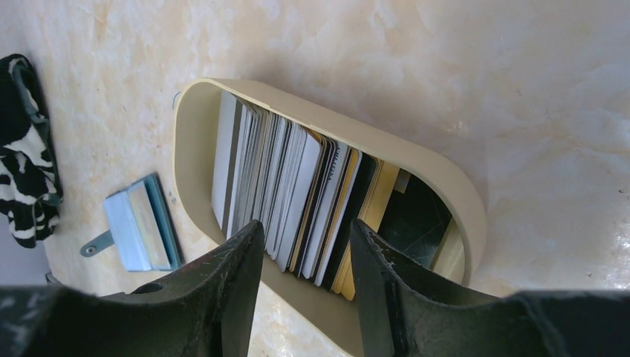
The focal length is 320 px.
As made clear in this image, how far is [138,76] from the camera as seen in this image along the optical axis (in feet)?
1.017

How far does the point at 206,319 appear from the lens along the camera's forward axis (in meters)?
0.068

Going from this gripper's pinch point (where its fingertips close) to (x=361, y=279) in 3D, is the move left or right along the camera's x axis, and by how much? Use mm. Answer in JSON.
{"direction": "right", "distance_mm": 21}

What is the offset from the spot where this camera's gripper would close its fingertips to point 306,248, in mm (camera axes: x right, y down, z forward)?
(-1, 17, 30)

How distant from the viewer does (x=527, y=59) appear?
124 millimetres

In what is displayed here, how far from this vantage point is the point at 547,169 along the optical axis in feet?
0.416

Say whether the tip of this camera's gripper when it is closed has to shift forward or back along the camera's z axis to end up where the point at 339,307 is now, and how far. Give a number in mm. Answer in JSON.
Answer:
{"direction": "forward", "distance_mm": 25}

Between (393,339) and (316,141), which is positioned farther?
(316,141)

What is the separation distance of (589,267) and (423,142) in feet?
0.271

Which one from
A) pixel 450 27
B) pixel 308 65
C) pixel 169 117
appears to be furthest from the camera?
pixel 169 117

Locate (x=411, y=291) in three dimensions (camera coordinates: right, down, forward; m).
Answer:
(0.021, 0.024, 0.070)

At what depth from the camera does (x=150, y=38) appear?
28.3cm

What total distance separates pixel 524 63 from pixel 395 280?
104 mm

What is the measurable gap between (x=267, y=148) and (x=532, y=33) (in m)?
0.126

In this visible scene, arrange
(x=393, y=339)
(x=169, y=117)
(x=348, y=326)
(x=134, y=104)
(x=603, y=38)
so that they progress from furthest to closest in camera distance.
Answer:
(x=134, y=104) → (x=169, y=117) → (x=348, y=326) → (x=603, y=38) → (x=393, y=339)

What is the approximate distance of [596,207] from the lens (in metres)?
0.120

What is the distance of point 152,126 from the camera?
12.33 inches

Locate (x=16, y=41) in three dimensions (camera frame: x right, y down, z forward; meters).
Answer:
(-0.498, -0.233, 0.531)

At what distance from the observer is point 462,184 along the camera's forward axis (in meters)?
0.131

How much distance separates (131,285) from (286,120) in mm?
416

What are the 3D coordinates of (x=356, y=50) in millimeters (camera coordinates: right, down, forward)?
(21, -68, 166)

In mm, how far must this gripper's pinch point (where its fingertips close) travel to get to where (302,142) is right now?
42

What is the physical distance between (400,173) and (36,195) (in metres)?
0.622

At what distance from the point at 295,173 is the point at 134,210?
0.281m

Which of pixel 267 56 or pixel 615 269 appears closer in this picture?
pixel 615 269

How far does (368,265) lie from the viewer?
0.345 ft

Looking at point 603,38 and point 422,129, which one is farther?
point 422,129
